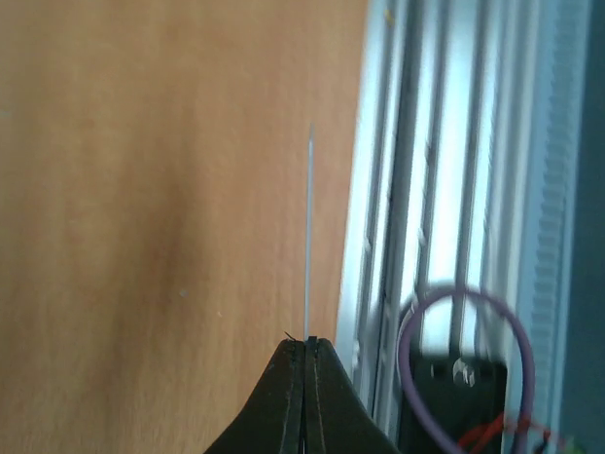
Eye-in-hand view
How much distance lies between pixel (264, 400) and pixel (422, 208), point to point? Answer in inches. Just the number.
8.4
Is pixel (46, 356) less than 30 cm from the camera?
yes
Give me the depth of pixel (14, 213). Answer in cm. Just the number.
20.4
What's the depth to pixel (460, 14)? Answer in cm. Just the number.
25.9
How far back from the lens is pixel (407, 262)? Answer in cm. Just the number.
25.1
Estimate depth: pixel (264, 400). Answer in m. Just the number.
0.064
